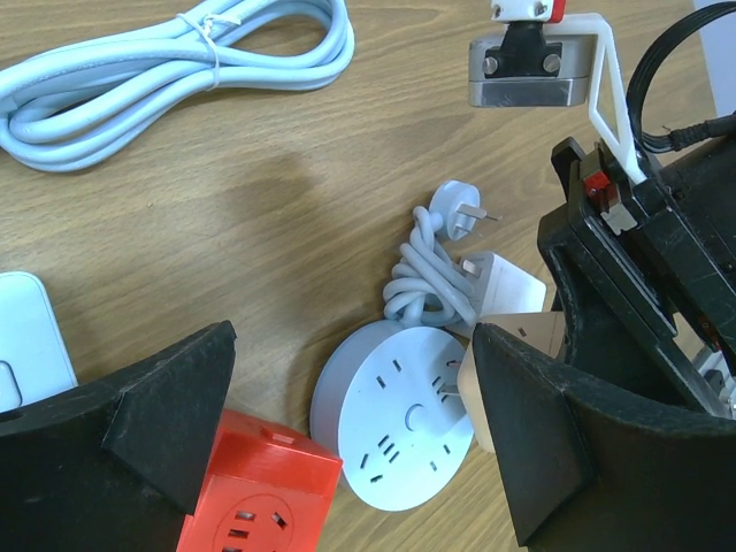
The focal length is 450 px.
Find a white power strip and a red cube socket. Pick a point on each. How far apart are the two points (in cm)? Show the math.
White power strip: pixel (389, 414), depth ≈ 23.4 cm
Red cube socket: pixel (269, 485), depth ≈ 17.0 cm
Gap across the image ≈ 4.9 cm
Depth gap = 23.4 - 17.0 = 6.4 cm
Total distance = √(gap across the image² + depth gap²) = √(4.9² + 6.4²) = 8.1 cm
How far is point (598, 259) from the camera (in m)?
0.132
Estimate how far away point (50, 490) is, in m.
0.066
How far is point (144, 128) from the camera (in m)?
0.192
